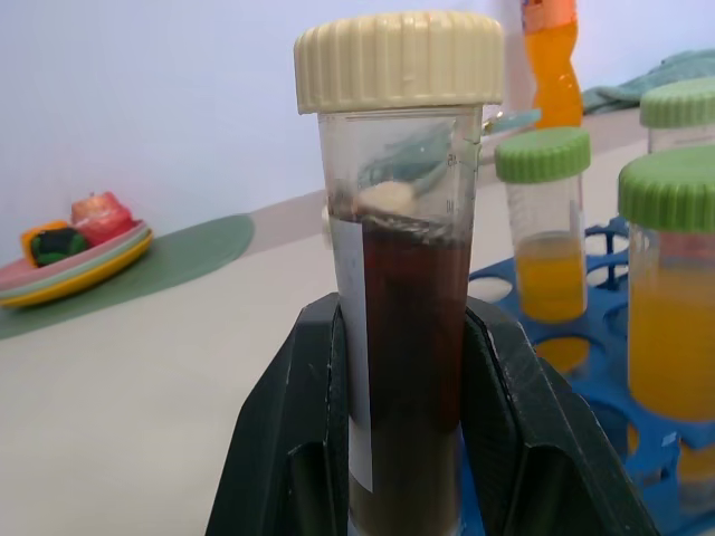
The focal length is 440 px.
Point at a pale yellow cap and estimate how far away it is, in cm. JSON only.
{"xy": [410, 58], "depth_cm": 6.2}
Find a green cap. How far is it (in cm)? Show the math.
Location: (547, 155)
Endpoints: (495, 161), (589, 150)
Span in pixels = sqrt((589 - 495)**2 + (161 - 150)**2) = 95 px
Physical span ~ 3.2 cm
Depth = focal length * physical span / span in pixels = 440 * 3.2 / 95 = 14.8 cm
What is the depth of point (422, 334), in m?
0.074
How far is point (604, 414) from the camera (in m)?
0.139
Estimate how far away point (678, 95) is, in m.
0.164
